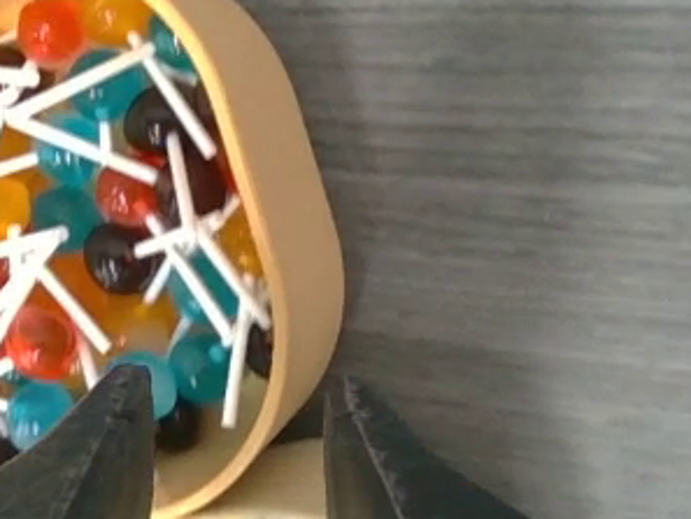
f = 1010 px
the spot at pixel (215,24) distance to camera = 16.3 cm
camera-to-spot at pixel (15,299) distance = 19.2 cm
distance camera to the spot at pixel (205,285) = 18.2 cm
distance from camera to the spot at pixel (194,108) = 18.1 cm
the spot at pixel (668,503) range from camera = 19.1 cm
